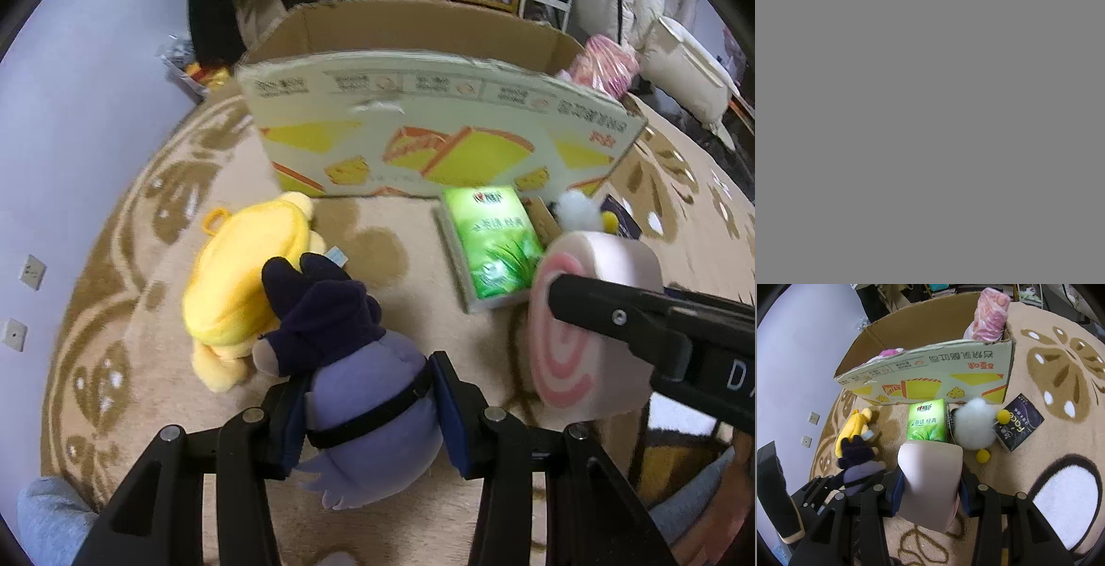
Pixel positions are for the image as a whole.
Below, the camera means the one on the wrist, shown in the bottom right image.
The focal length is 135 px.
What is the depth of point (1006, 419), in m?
0.130
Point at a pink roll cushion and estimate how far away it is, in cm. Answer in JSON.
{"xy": [931, 479], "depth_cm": 8.9}
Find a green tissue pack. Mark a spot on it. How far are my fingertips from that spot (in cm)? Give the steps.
Where the fingertips would meet: pixel (932, 464), depth ≈ 12.9 cm
Green tissue pack: pixel (927, 422), depth ≈ 16.8 cm
Ahead = object depth - fingertip depth = 16.8 - 12.9 = 3.9 cm
Right of the fingertips ≈ -0.6 cm
Down from the fingertips ≈ -4.3 cm
Distance = √(ahead² + right² + down²) = √(3.9² + (-0.6)² + (-4.3)²) = 5.8 cm
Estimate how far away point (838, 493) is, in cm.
6.5
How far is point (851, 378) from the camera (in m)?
0.156
